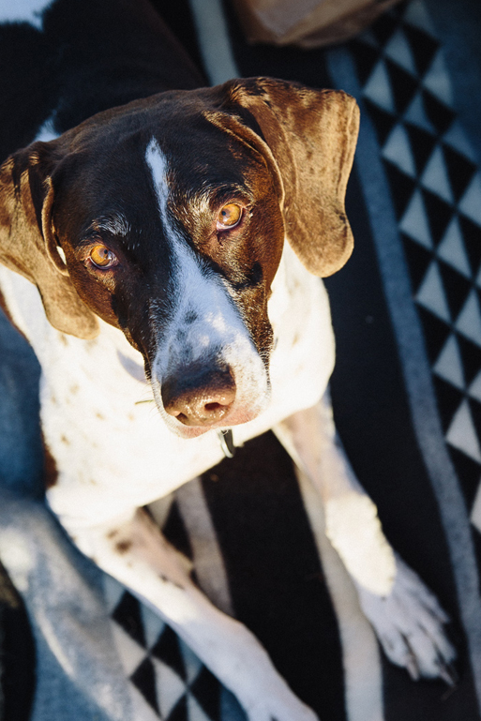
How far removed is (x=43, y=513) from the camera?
287 cm

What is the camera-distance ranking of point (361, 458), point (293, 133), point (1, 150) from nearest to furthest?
point (293, 133), point (1, 150), point (361, 458)

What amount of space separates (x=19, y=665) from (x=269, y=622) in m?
0.73

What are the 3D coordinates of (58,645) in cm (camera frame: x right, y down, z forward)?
(-52, 82, 277)

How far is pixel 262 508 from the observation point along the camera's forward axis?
290 cm

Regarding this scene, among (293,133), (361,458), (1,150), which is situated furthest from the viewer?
(361,458)

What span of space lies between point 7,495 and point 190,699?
32.3 inches

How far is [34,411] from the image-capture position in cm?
302

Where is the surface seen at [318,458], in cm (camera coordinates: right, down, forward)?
(22, 27, 260)

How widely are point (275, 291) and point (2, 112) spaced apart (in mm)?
915

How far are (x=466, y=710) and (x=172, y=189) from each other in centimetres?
168

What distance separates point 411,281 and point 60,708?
169cm

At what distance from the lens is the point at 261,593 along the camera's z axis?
281 cm

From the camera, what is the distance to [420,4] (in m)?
3.33

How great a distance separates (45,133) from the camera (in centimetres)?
237

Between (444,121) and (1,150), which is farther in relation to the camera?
(444,121)

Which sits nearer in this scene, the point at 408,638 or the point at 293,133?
the point at 293,133

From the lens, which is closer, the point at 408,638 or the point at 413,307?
the point at 408,638

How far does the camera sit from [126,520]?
2550mm

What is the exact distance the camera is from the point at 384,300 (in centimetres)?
307

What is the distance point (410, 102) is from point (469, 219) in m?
0.49

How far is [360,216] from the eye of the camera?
3161mm

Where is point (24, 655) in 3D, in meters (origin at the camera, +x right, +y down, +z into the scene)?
(-0.62, 0.85, 2.78)
